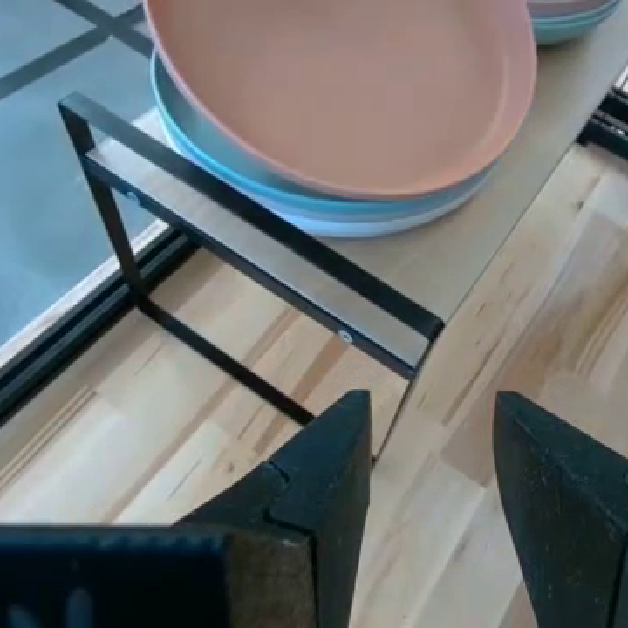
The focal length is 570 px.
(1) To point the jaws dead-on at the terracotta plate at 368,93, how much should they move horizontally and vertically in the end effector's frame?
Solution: left 2.1 cm; up 6.5 cm
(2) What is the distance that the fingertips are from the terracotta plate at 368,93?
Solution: 21.7 cm
